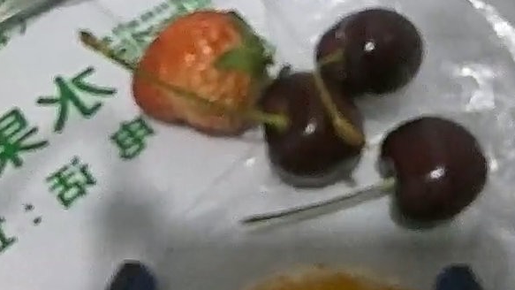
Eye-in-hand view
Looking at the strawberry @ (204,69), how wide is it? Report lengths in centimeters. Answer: Approximately 3.3 centimeters
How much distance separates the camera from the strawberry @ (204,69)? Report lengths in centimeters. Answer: Approximately 13.0 centimeters
